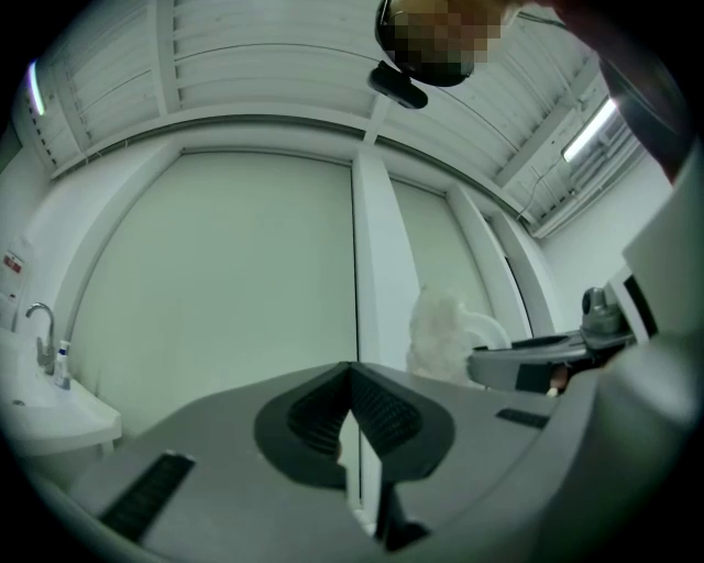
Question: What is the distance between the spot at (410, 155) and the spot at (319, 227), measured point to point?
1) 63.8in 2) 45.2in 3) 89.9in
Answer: 2

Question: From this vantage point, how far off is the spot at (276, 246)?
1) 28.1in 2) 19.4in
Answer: 1

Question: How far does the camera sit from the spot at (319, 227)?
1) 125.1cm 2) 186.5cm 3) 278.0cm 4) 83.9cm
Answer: 4

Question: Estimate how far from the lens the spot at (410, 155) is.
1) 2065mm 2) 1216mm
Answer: 2

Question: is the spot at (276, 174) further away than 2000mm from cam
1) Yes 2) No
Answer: 2

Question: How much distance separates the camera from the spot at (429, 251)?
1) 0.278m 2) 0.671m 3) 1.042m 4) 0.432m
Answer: 3

